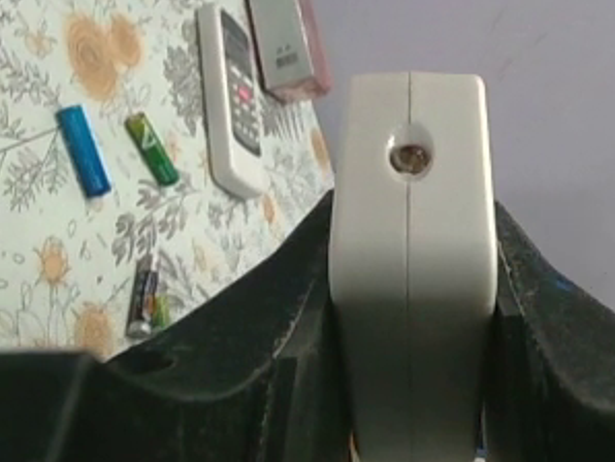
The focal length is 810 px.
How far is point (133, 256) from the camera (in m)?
0.395
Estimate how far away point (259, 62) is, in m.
0.655
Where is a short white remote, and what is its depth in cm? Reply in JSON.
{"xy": [232, 112], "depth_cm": 53.0}
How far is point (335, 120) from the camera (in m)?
0.816
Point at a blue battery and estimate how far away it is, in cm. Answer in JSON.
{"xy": [73, 118], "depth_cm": 36.6}
